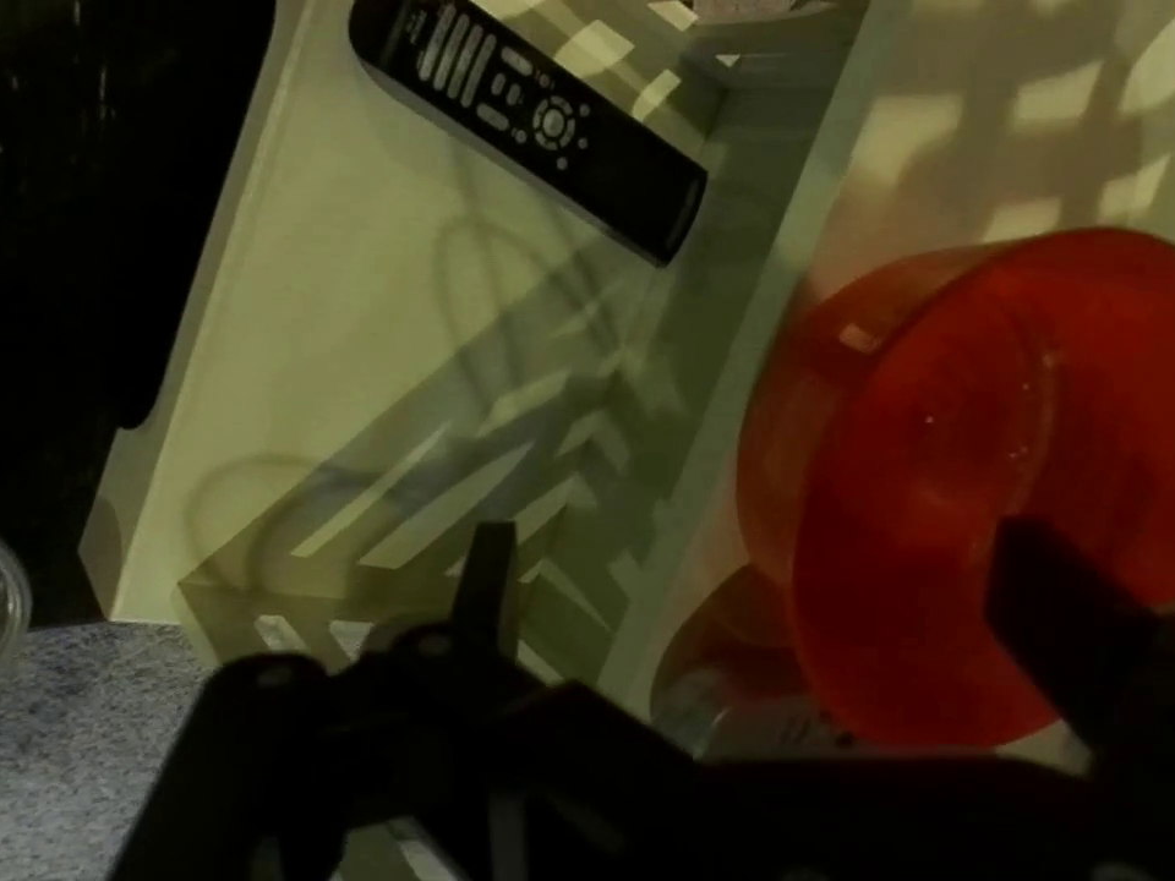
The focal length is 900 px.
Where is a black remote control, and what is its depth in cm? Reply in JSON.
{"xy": [535, 127], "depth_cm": 46.5}
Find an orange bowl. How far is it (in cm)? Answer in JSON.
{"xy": [978, 453], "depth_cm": 24.2}
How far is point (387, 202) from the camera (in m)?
0.460
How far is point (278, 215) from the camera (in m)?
0.432
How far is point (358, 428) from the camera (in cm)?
49.5
